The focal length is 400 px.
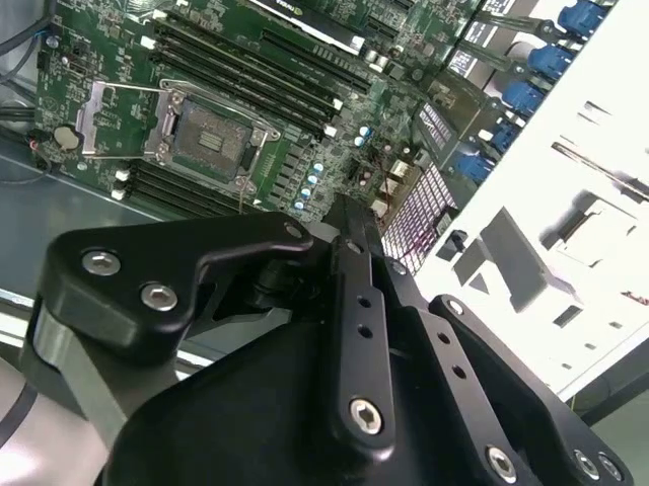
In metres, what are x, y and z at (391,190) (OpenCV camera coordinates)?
(0.059, -0.043, 0.344)

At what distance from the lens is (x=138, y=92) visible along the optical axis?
32.3 centimetres

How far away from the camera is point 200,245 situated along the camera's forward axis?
8.8cm

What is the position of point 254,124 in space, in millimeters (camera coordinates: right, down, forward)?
(-57, -97, 333)

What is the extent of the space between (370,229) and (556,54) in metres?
0.134

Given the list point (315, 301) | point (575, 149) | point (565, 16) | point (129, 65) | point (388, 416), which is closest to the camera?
point (388, 416)

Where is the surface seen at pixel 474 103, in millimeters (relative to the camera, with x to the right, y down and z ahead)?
(85, -77, 224)

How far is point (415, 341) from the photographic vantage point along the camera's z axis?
0.093 m

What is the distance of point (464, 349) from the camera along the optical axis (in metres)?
0.106

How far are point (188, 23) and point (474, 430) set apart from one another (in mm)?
322

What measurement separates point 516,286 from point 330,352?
25.1cm

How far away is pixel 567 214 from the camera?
38.1 cm

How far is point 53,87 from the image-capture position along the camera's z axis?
1.062ft

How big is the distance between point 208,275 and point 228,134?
27.2cm

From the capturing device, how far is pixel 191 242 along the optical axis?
87mm

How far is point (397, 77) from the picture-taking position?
9.95 inches

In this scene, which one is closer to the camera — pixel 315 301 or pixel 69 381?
pixel 69 381

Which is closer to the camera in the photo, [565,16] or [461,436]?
[461,436]

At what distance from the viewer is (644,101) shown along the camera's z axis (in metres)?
0.327

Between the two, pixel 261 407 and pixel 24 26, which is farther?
pixel 24 26

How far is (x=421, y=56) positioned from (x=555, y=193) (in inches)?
7.28

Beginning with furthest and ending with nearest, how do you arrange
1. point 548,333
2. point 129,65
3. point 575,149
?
point 548,333
point 575,149
point 129,65

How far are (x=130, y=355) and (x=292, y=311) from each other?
0.173 feet
